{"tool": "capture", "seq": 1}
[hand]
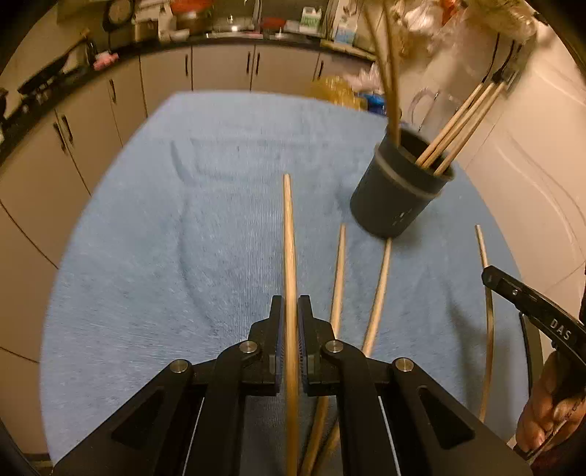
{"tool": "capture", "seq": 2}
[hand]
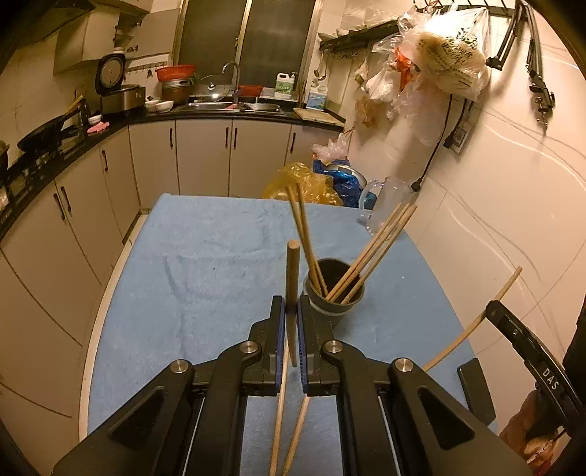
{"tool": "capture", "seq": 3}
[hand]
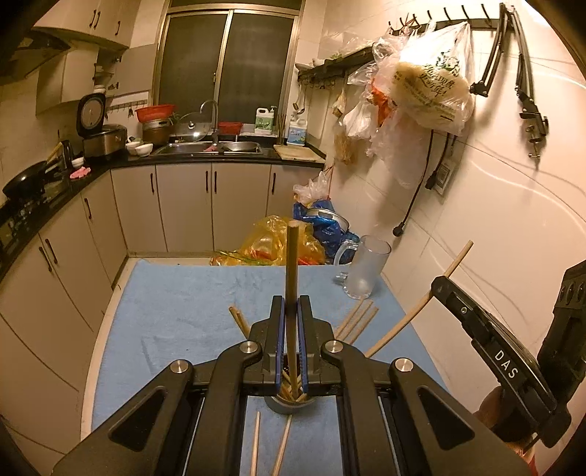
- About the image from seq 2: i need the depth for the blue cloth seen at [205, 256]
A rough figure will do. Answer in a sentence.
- The picture puts the blue cloth seen at [205, 256] at a depth of 40cm.
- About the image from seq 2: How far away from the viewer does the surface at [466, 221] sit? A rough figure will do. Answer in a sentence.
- Measured from the camera, the surface at [466, 221] is 50cm away.
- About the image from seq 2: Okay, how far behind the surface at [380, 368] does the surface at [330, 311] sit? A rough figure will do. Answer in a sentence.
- Subtracting the depth of the surface at [380, 368] from that of the surface at [330, 311] gives 21cm.
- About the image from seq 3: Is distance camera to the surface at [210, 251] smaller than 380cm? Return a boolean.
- true
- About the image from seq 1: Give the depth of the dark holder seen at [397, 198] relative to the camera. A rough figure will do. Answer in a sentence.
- Looking through the camera, the dark holder seen at [397, 198] is about 19cm away.
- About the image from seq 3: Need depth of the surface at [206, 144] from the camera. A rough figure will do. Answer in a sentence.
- The camera sees the surface at [206, 144] at a depth of 142cm.
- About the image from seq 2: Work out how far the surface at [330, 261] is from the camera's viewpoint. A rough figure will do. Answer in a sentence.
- The surface at [330, 261] appears at a camera distance of 32cm.
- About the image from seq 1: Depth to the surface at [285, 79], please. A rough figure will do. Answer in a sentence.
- By my estimate, the surface at [285, 79] is 105cm from the camera.
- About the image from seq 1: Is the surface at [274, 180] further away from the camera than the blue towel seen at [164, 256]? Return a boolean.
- true
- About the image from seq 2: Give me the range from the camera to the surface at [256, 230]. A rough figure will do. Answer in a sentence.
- By my estimate, the surface at [256, 230] is 49cm from the camera.
